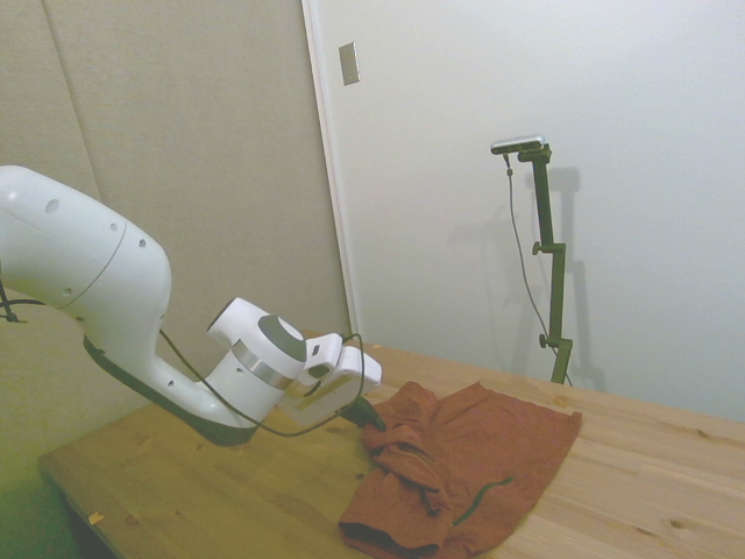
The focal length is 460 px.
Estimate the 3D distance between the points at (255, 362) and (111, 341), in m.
0.174
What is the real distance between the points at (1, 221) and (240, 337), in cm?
30.8
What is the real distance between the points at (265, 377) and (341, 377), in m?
0.162
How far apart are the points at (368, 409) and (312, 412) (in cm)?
9.7
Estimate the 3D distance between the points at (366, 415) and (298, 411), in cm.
11.8
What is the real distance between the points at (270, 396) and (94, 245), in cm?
28.8
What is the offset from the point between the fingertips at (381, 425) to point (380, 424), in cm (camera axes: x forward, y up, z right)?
-1.6, 0.7, -0.2
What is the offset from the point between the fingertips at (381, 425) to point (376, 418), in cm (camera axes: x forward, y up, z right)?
-1.8, 1.8, -0.9
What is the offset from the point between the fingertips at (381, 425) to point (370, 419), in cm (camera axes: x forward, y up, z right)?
-2.5, 1.8, -1.9
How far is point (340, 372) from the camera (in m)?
0.704
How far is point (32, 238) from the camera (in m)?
0.395
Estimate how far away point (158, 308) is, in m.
0.486
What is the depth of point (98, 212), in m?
0.444
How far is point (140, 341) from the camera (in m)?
0.491
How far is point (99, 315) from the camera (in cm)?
45.5
